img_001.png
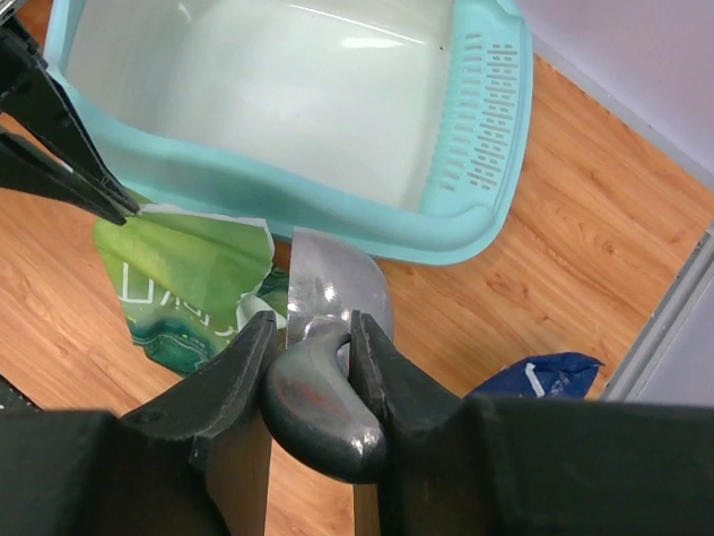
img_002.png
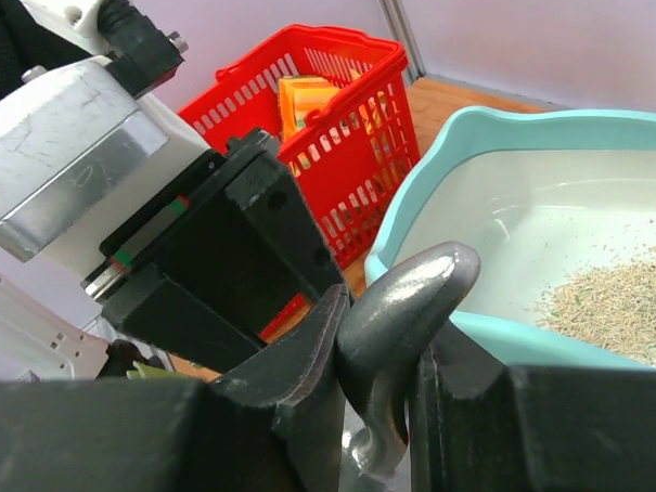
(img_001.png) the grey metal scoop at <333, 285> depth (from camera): 0.162 metres.
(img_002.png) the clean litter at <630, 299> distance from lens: 0.466 metres.
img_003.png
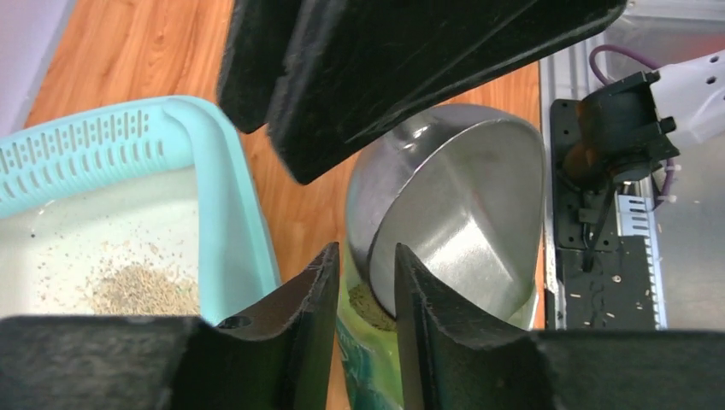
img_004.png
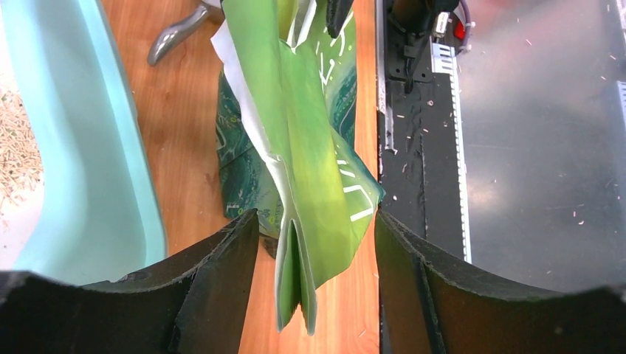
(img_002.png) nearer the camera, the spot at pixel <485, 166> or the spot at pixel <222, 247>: The spot at pixel <222, 247>.
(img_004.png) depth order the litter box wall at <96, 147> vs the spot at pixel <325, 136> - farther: The litter box wall at <96, 147>.
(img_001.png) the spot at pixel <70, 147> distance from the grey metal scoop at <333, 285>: 0.142 metres.
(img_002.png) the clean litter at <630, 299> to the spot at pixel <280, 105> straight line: 0.592 metres.
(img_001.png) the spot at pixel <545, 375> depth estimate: 0.483 metres.
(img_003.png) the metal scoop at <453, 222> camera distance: 0.171 metres.
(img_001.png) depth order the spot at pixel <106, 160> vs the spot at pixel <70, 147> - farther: The spot at pixel <106, 160>.
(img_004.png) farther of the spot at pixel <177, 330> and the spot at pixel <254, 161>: The spot at pixel <254, 161>.
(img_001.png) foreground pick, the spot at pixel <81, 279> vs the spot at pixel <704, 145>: The spot at pixel <81, 279>.
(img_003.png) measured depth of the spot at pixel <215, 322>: 0.270 metres.
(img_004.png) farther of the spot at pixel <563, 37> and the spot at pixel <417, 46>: The spot at pixel <563, 37>.
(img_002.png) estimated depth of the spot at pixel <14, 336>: 0.502 metres.
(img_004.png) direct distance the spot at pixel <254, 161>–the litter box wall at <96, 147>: 0.107 metres.
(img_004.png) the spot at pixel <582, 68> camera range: 0.551 metres.
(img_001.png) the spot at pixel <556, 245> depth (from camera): 0.613 metres.
